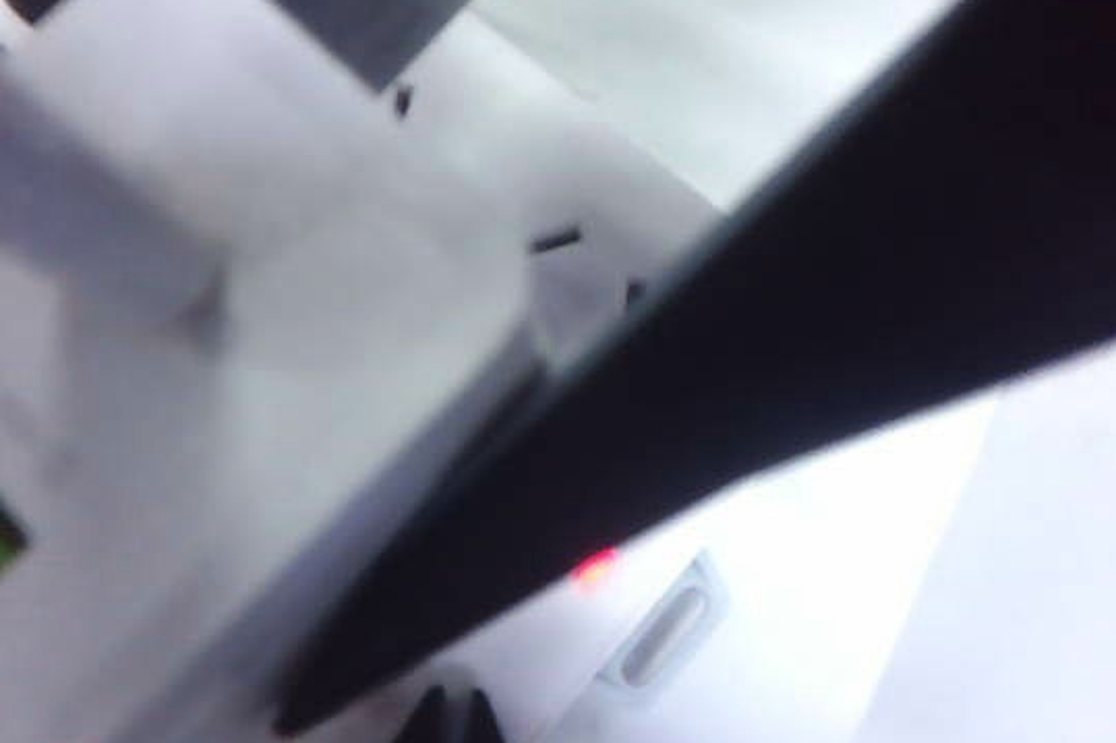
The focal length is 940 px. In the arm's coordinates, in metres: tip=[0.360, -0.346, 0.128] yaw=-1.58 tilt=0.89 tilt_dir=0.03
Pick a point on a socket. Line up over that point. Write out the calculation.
Socket: at (663, 636)
Going straight down, the gripper lands at: (455, 699)
Offset right in the picture ≈ 0.023 m
Offset up in the picture ≈ 0.008 m
Picture right, in the arm's axes = (cos(yaw), sin(yaw)) = (cos(-1.58), sin(-1.58)) = (-0.009, -1.000)
Picture up, in the arm's axes = (-sin(yaw), cos(yaw)) = (1.000, -0.009)
Move = offset right × picture right + offset up × picture up = 0.023 × (-0.009, -1.000) + 0.008 × (1.000, -0.009) = (0.008, -0.023) m
New position = tip + move = (0.360, -0.346) + (0.008, -0.023) = (0.368, -0.369) m
Distance to move = √(0.008² + (-0.023)²) = 0.024 m
Lined up before the move (within 0.02 m)? 0.024 ≥ 0.02, so no
